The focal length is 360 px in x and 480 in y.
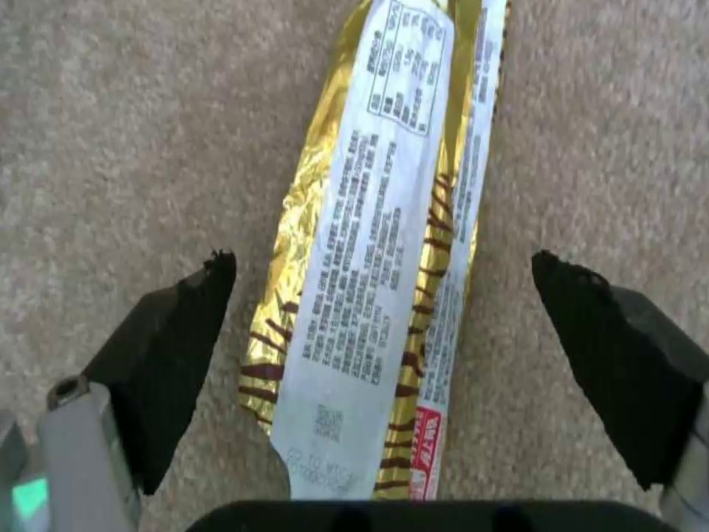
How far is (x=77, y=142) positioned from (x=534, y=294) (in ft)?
0.59

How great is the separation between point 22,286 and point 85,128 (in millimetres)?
50

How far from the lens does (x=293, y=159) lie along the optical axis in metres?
0.14

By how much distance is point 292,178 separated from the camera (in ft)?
0.45

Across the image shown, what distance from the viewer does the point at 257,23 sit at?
0.15 metres

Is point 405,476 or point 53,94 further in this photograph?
point 53,94

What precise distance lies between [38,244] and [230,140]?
0.08 m

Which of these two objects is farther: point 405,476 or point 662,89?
point 662,89

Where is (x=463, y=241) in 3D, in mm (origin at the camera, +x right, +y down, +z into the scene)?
(39, -7, 130)

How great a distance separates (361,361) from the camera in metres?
0.11

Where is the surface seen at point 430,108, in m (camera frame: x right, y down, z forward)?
(0.026, -0.041, 0.125)

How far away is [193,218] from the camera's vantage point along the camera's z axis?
0.14m

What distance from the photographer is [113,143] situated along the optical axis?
0.14m

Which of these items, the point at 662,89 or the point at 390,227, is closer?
the point at 390,227

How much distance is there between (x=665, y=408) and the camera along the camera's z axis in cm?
7.5

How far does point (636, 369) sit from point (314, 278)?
8.7 centimetres

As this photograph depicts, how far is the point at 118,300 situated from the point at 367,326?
93 millimetres

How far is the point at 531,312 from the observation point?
0.441 ft

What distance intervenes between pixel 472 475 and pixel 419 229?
0.225 ft

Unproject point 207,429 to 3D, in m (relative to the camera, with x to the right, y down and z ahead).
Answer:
(-0.053, 0.044, 0.127)

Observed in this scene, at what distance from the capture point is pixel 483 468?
0.13 m
